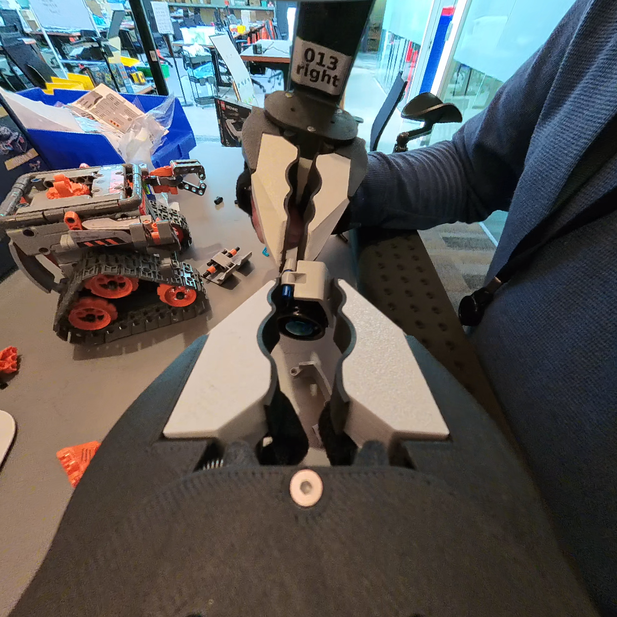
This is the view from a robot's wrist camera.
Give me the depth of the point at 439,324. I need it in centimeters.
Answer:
25.9 cm.
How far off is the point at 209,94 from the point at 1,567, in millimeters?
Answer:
5488 mm.
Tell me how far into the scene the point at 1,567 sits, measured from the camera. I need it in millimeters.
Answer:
153 mm.
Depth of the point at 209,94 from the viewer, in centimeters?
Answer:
410.5 cm.
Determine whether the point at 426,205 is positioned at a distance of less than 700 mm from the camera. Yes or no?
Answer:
Yes.
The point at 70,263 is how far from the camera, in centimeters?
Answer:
22.7 cm.
